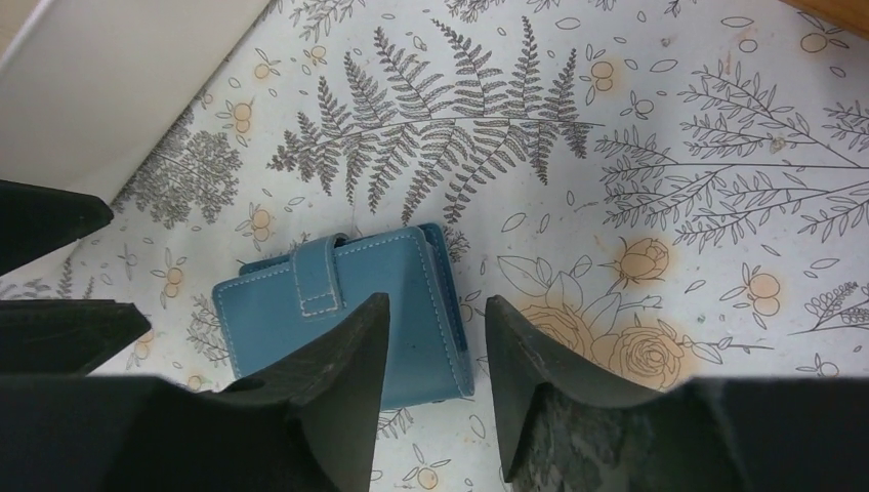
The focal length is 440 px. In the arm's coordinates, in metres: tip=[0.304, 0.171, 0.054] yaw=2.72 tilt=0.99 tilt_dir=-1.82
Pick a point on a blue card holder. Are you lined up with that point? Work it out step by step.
Blue card holder: pixel (297, 291)
Where the gripper would land if it went straight down: (467, 302)
Gap right in the image ≈ -0.069 m
Gap up in the image ≈ 0.005 m
Image right, in the arm's axes = (cos(yaw), sin(yaw)) = (cos(2.72), sin(2.72)) = (-0.912, 0.409)
Image up, in the arm's axes = (-sin(yaw), cos(yaw)) = (-0.409, -0.912)
Move = gap right · image right + gap up · image up = -0.069 · (-0.912, 0.409) + 0.005 · (-0.409, -0.912) = (0.061, -0.033) m
Goal = tip + move = (0.304, 0.171) + (0.061, -0.033) = (0.365, 0.138) m
Length of the move = √(0.061² + (-0.033)²) = 0.069 m
Lined up (within 0.02 m)? 0.069 ≥ 0.02, so no
